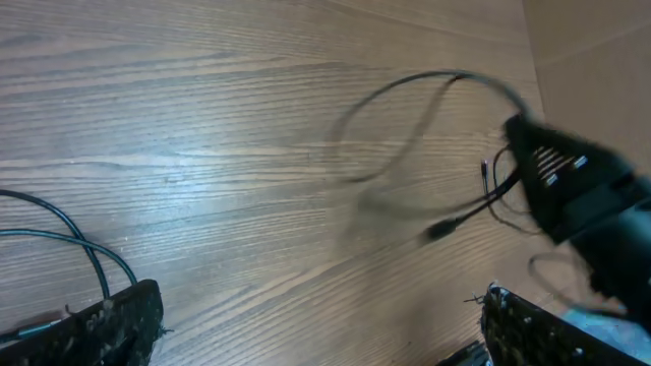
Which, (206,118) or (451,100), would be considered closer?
(206,118)

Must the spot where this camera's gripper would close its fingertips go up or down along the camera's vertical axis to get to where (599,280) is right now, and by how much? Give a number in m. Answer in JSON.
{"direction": "down", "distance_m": 0.033}

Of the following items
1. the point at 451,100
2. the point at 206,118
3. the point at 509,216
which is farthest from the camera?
the point at 509,216

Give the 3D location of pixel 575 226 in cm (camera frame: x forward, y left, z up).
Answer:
(21.2, -16.1, -2.8)

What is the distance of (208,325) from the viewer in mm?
357

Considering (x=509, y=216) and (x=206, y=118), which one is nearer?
(x=206, y=118)

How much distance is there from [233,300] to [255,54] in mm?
304

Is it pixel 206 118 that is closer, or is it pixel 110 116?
pixel 110 116

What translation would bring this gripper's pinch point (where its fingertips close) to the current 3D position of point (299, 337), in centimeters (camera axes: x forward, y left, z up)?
(31.5, 3.3, -15.7)

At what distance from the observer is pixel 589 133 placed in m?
0.75

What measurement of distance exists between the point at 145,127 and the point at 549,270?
83.9 centimetres

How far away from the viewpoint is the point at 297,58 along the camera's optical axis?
458 millimetres

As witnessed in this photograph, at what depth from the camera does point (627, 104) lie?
68.7 centimetres

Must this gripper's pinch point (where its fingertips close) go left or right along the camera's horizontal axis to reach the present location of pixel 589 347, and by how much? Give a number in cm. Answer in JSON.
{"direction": "right", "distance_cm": 4.9}

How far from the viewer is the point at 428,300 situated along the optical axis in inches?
20.95

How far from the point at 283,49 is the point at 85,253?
0.33 m

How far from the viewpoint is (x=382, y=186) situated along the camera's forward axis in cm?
51.0

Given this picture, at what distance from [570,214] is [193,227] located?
34.1 cm

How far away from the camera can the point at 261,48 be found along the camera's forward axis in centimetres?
43.1

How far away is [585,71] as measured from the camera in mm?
739

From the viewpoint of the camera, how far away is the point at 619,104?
0.70 metres

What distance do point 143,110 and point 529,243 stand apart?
2.481 ft

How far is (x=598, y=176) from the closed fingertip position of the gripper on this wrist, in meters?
0.23

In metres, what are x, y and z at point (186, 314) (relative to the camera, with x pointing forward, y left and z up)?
(0.347, 0.148, -0.138)

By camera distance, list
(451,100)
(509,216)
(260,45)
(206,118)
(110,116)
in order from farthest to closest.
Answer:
1. (509,216)
2. (451,100)
3. (260,45)
4. (206,118)
5. (110,116)

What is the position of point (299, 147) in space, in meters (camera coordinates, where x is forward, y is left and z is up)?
(0.442, 0.036, 0.048)

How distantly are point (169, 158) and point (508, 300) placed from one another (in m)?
0.35
